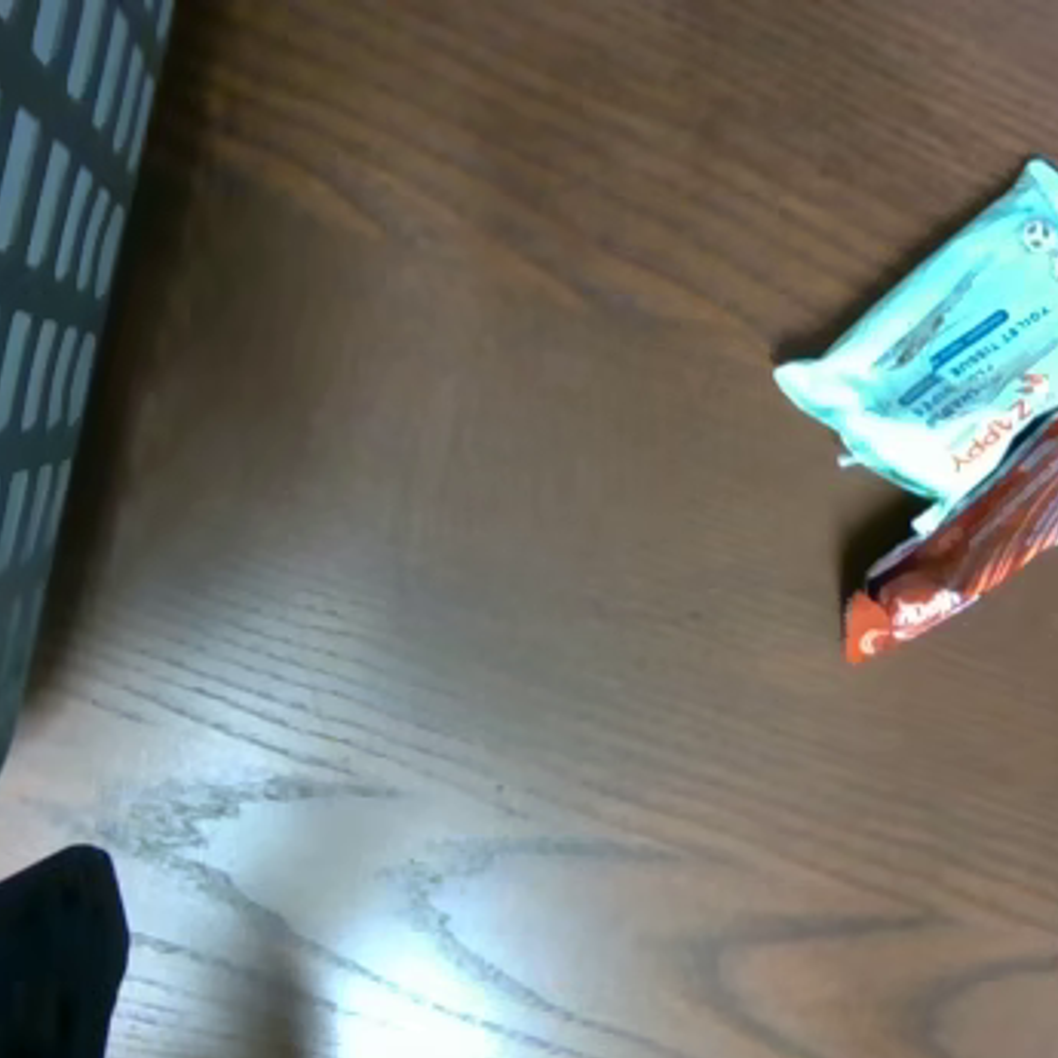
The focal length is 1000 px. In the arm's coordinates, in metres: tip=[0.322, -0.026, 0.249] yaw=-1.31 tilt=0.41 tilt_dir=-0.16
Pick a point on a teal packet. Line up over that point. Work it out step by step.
Teal packet: pixel (1022, 320)
Spot straight below the gripper: (456, 586)
Error right in the picture: about 0.190 m
Error up in the picture: about 0.094 m
Picture right, in the arm's axes = (cos(yaw), sin(yaw)) = (cos(-1.31), sin(-1.31)) = (0.258, -0.966)
Picture up, in the arm's axes = (-sin(yaw), cos(yaw)) = (0.966, 0.258)
Move = error right * picture right + error up * picture up = 0.190 * (0.258, -0.966) + 0.094 * (0.966, 0.258) = (0.140, -0.159) m
Target = tip + move = (0.322, -0.026) + (0.140, -0.159) = (0.462, -0.185) m
Length of the move = sqrt(0.140^2 + (-0.159)^2) = 0.212 m
Already lined up (within 0.02 m)? 0.212 >= 0.02, so no
